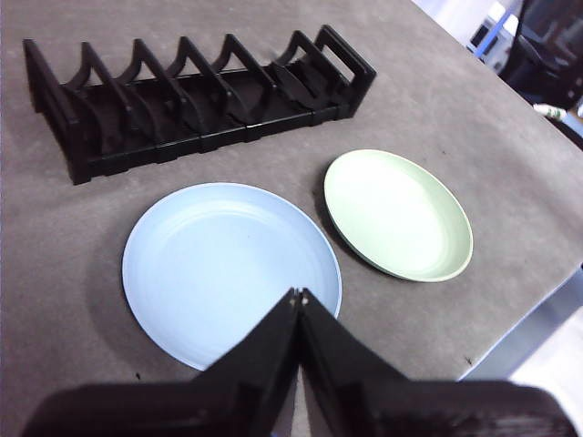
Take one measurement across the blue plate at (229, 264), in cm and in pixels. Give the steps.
True size ≈ 19.8 cm
Opposite edges: (128, 305), (318, 228)
Size in the image = √((318 − 128)² + (305 − 228)²) = 205 px
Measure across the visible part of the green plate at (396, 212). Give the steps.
True size ≈ 20.0 cm
Opposite edges: (327, 170), (467, 263)
Size in the image = √((467 − 327)² + (263 − 170)²) = 168 px
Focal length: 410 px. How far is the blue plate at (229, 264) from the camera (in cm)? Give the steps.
Depth = focal length × true size ÷ size in the image = 410 × 19.8 ÷ 205 = 39.6 cm
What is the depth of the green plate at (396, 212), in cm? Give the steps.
Depth = focal length × true size ÷ size in the image = 410 × 20.0 ÷ 168 = 48.8 cm
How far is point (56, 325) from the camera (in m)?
0.32
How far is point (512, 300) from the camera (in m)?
0.51
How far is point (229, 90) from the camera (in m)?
0.44
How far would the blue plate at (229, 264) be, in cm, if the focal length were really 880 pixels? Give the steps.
Depth = focal length × true size ÷ size in the image = 880 × 19.8 ÷ 205 = 85.0 cm
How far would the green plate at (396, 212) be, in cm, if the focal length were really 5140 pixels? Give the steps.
Depth = focal length × true size ÷ size in the image = 5140 × 20.0 ÷ 168 = 611.9 cm
